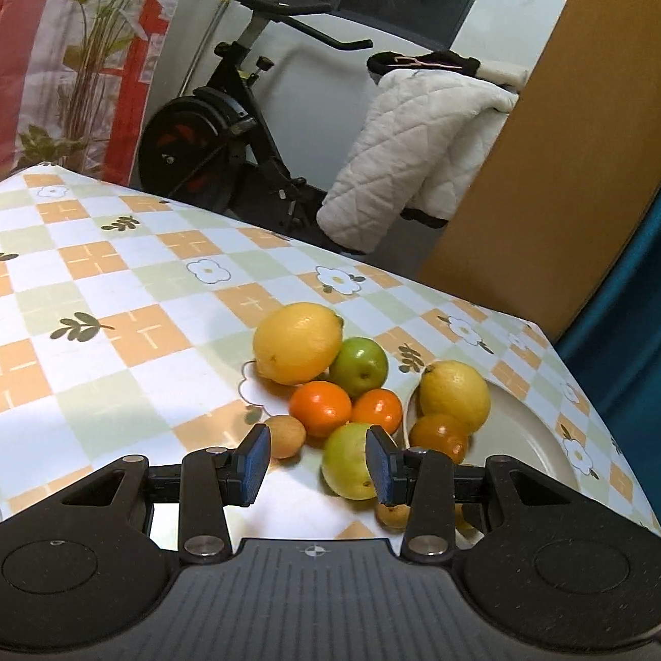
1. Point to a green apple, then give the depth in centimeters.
(x=358, y=366), 28cm
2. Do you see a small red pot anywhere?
no
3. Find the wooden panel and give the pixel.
(x=554, y=168)
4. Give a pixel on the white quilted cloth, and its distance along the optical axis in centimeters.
(x=407, y=153), 72cm
